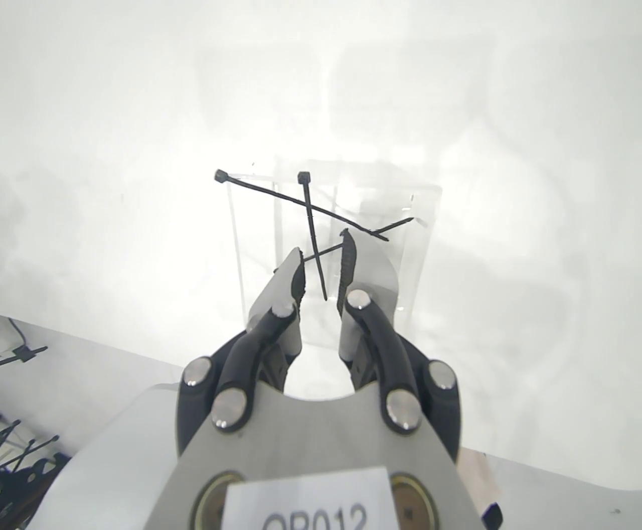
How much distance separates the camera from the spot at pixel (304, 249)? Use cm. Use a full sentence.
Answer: Seen from the camera, the spot at pixel (304, 249) lies at a depth of 15.7 centimetres.
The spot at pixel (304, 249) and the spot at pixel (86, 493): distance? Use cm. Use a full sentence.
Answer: Measured in 3D, the distance from the spot at pixel (304, 249) to the spot at pixel (86, 493) is 48.1 centimetres.
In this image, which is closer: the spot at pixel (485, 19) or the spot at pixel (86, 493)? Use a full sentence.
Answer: Of the spot at pixel (485, 19) and the spot at pixel (86, 493), the camera is closer to the spot at pixel (485, 19).
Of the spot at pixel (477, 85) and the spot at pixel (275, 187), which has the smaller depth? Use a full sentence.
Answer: Comparing how far the spot at pixel (477, 85) and the spot at pixel (275, 187) are from the camera, the nearer is the spot at pixel (477, 85).
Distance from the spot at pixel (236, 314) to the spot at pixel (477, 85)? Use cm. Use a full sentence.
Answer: Going straight from the spot at pixel (477, 85) to the spot at pixel (236, 314) covers 22.6 centimetres.
